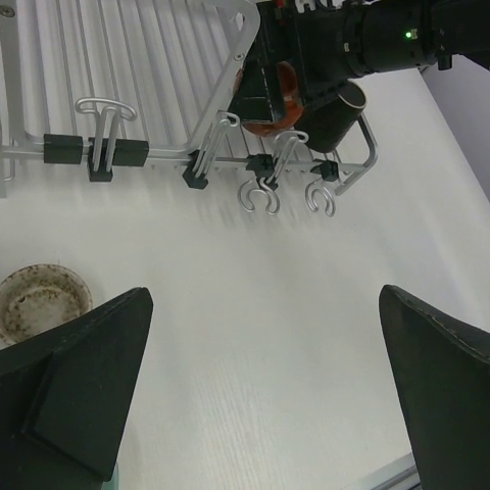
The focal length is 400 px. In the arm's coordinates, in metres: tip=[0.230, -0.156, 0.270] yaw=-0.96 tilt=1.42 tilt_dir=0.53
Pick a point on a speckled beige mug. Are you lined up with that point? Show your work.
Speckled beige mug: at (42, 296)
Where the gripper would land if lowered straight down: (138, 399)
Offset right in the image ≈ -0.097 m
Offset up in the image ≈ 0.076 m
Image right, in the arm's axes = (cos(yaw), sin(yaw)) = (cos(-0.96), sin(-0.96)) = (0.574, -0.819)
Image up, in the arm's axes = (-sin(yaw), cos(yaw)) = (0.819, 0.574)
Move = offset right · image right + offset up · image up = -0.097 · (0.574, -0.819) + 0.076 · (0.819, 0.574) = (0.007, 0.123) m
Target = tip + move = (0.230, -0.156) + (0.007, 0.123) = (0.237, -0.033) m
Length of the move = √(0.007² + 0.123²) = 0.123 m
Lined up (within 0.02 m)? 0.123 ≥ 0.02, so no
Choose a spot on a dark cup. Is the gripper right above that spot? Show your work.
Dark cup: at (328, 123)
Where the gripper would land if lowered straight down: (138, 399)
Offset right in the image ≈ 0.160 m
Offset up in the image ≈ 0.320 m
Image right, in the arm's axes = (cos(yaw), sin(yaw)) = (cos(-0.96), sin(-0.96)) = (0.574, -0.819)
Image up, in the arm's axes = (-sin(yaw), cos(yaw)) = (0.819, 0.574)
Move = offset right · image right + offset up · image up = 0.160 · (0.574, -0.819) + 0.320 · (0.819, 0.574) = (0.354, 0.053) m
Target = tip + move = (0.230, -0.156) + (0.354, 0.053) = (0.584, -0.103) m
Length of the move = √(0.354² + 0.053²) = 0.358 m
Lined up (within 0.02 m)? 0.358 ≥ 0.02, so no
